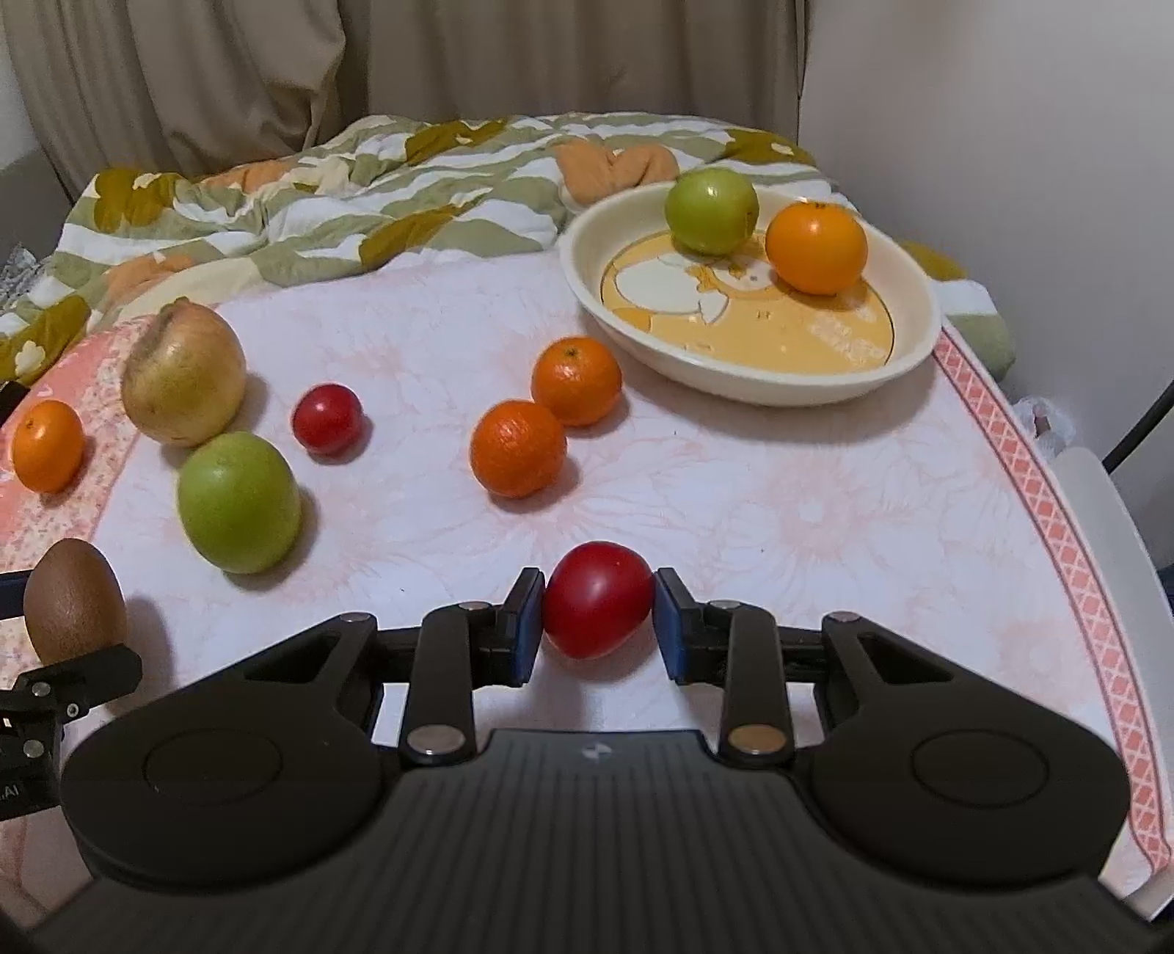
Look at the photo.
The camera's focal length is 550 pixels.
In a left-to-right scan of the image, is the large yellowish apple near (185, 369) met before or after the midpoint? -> Before.
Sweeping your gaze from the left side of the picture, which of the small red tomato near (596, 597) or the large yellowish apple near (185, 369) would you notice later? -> The small red tomato.
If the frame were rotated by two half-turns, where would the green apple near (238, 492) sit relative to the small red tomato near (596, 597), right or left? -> Left.
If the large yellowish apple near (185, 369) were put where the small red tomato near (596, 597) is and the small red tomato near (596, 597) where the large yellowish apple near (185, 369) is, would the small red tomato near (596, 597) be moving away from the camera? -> Yes.
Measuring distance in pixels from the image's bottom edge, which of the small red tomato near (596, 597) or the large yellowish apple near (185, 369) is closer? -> The small red tomato.
